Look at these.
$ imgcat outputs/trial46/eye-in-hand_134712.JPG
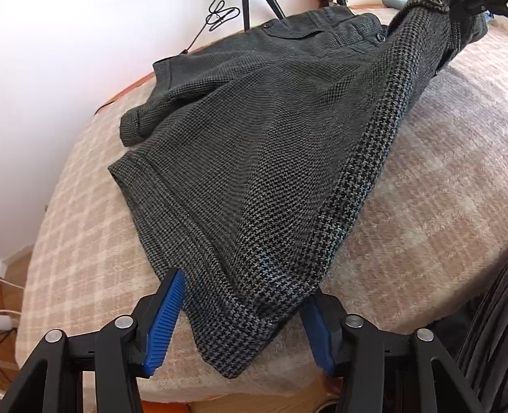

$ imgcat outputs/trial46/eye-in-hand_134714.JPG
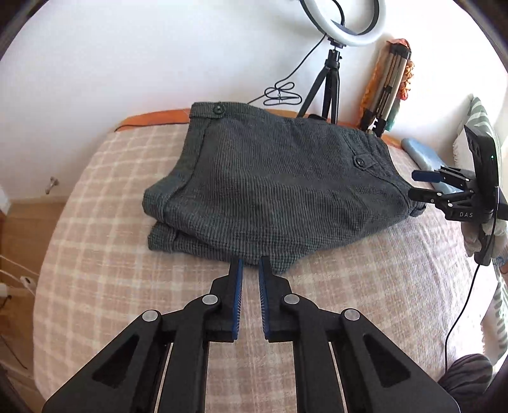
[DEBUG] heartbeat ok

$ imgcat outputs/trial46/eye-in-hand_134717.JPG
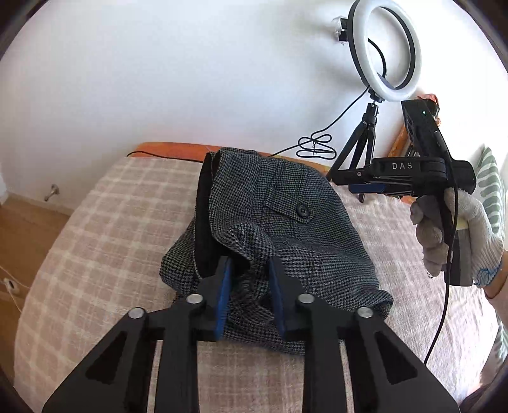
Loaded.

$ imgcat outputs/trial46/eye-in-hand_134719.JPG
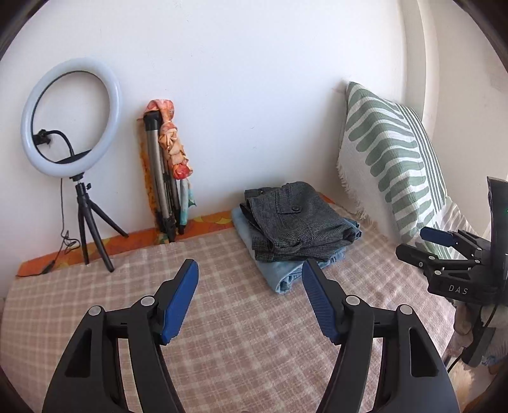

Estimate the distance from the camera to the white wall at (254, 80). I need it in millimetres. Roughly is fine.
405 millimeters
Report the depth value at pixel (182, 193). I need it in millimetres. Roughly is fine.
421 millimeters
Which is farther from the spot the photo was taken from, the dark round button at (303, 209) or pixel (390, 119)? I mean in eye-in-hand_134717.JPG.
pixel (390, 119)
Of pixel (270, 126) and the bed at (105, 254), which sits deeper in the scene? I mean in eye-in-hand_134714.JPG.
pixel (270, 126)
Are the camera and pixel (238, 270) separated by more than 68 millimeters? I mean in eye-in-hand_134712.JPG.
yes
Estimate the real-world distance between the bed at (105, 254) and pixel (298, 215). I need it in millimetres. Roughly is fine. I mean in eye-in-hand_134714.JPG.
230 millimeters
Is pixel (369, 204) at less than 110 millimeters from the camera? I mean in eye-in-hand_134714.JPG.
no
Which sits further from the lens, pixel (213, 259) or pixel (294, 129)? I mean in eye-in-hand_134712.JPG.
pixel (294, 129)
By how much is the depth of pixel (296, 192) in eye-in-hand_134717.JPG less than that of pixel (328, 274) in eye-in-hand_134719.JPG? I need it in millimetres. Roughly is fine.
143 millimeters
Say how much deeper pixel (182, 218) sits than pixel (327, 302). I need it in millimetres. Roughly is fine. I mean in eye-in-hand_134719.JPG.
360 millimeters
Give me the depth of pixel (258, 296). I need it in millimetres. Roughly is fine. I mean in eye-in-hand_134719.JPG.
333 millimeters
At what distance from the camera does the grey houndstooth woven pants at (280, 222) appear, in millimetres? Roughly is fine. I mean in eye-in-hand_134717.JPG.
202 millimeters
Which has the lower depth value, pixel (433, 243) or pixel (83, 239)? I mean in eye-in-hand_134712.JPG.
pixel (433, 243)
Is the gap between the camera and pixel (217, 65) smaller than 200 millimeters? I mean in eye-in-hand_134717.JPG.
no
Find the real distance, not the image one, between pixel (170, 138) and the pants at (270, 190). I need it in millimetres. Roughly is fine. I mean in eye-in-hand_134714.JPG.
236 millimeters
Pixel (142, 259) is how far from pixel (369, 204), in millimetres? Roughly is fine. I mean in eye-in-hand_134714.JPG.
300 millimeters
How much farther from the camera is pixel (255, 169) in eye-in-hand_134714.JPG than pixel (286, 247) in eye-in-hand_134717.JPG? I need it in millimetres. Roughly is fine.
99 millimeters
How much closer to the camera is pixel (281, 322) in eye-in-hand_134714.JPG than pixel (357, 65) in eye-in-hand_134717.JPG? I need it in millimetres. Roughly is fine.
168 millimeters
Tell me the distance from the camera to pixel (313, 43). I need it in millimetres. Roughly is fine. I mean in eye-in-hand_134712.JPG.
266 millimeters
